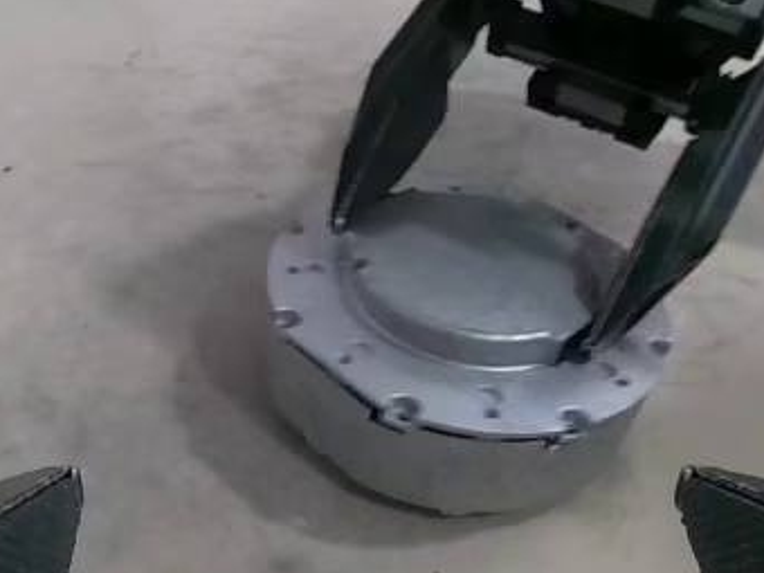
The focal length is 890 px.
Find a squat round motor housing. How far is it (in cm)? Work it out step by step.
Pixel: (421, 371)
Edge pixels: (270, 352), (668, 352)
Size in the image = 668 - 270 = 398 px
True size ~ 8.7 cm
Distance from the camera = focal length * true size / size in the image = 890 * 8.7 / 398 = 19.5 cm
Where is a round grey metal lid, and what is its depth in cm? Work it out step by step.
Pixel: (479, 282)
Edge pixels: (350, 261), (593, 298)
Size in the image = sqrt((593 - 350)**2 + (298 - 261)**2) = 246 px
True size ~ 5.4 cm
Distance from the camera = focal length * true size / size in the image = 890 * 5.4 / 246 = 19.5 cm
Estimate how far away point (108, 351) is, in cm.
22.6
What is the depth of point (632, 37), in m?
0.204
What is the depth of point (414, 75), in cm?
20.6
